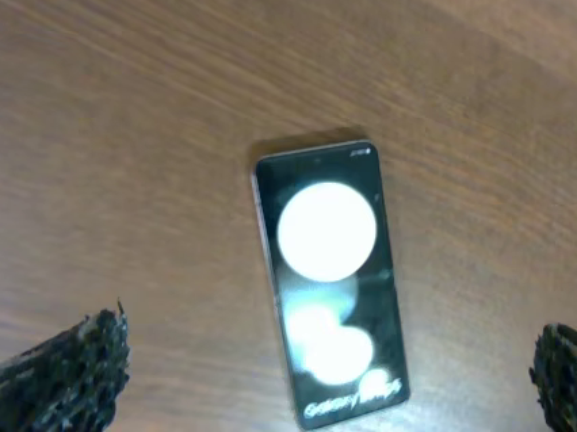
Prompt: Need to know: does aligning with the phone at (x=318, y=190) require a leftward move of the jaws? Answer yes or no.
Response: Yes.

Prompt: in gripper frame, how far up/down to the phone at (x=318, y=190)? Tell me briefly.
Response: You'd move 1.4 inches down.

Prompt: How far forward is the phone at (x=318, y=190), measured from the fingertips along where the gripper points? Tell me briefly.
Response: Around 5.9 inches to go.

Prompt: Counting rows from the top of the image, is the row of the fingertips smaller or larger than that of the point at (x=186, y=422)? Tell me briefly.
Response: The row number is smaller for the fingertips.

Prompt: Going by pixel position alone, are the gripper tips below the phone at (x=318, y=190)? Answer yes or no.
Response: Yes.

